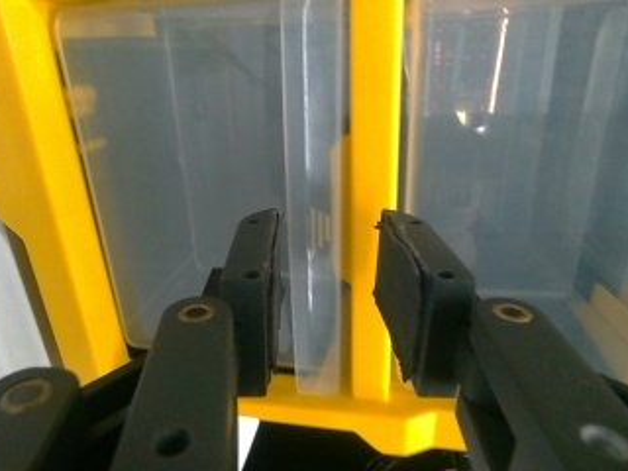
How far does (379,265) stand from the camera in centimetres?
10.7

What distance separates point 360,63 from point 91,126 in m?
0.079

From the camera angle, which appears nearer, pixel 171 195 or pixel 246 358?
pixel 246 358

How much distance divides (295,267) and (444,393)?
1.87 inches

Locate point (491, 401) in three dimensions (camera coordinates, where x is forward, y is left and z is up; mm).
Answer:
(70, -29, -27)

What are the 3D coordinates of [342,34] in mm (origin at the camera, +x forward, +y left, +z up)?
(97, -6, 46)

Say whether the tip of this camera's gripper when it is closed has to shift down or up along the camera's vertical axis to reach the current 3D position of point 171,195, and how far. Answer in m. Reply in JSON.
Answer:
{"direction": "up", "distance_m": 0.019}

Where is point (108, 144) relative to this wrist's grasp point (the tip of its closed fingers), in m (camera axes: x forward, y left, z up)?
(0.010, 0.064, 0.033)

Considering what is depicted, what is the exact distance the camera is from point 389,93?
0.330 ft

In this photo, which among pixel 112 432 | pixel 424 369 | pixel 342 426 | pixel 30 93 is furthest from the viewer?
pixel 342 426

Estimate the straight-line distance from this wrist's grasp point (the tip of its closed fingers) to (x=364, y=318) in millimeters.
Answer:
24

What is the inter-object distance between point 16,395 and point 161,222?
0.083 m

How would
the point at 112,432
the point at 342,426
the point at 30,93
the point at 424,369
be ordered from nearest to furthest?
the point at 112,432 → the point at 424,369 → the point at 30,93 → the point at 342,426

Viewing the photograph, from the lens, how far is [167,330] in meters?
0.065

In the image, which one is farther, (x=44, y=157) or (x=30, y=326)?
(x=30, y=326)

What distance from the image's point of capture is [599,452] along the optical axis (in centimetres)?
4.7

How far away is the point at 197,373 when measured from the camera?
0.185 feet

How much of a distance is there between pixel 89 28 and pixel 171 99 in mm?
28

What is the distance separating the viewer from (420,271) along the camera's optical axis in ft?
0.261

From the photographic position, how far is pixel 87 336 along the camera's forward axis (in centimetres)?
13.5

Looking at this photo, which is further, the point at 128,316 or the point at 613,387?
the point at 128,316

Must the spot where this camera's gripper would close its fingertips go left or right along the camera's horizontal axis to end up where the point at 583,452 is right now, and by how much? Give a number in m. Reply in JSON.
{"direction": "right", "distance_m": 0.025}

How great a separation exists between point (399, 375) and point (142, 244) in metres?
0.091

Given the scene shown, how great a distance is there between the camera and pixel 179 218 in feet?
0.429

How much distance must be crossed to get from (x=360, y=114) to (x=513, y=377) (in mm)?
68

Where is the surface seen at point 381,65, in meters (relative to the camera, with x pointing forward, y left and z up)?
(0.099, -0.015, 0.039)

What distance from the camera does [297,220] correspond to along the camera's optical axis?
110 mm
